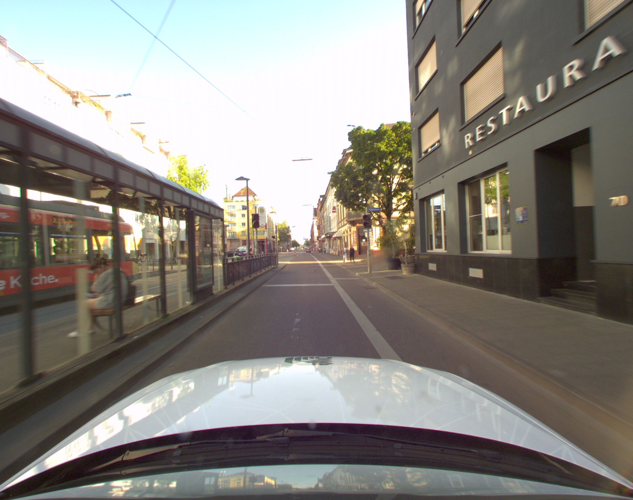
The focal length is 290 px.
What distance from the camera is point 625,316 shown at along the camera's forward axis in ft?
16.1

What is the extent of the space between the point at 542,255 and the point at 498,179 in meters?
2.63

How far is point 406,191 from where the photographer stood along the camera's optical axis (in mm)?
22199

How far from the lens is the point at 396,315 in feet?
20.9

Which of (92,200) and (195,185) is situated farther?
(195,185)

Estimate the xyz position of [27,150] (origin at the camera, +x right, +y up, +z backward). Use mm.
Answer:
(-2841, 967, -2731)

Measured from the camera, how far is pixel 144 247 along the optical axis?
467 centimetres

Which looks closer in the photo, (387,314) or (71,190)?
(71,190)

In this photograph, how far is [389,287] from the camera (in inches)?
399

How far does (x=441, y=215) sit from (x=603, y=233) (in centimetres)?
647

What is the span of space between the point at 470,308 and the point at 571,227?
2924 millimetres

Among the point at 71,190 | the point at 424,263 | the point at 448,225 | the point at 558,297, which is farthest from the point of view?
the point at 424,263

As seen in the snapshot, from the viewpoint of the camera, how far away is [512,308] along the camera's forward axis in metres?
6.18

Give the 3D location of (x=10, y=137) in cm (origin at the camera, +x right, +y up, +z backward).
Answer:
(-285, 103, -258)

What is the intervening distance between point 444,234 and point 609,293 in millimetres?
6387

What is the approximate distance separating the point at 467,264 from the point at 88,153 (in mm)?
9758

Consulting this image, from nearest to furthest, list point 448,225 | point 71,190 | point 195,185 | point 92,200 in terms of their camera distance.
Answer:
1. point 71,190
2. point 92,200
3. point 448,225
4. point 195,185

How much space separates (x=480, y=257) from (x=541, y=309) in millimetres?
2980

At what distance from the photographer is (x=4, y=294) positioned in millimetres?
7330

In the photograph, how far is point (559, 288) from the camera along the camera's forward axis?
6.54 meters

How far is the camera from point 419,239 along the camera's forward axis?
1337 centimetres

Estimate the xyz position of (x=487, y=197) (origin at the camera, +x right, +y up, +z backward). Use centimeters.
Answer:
(598, 184, -1047)

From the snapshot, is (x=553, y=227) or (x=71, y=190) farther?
(x=553, y=227)
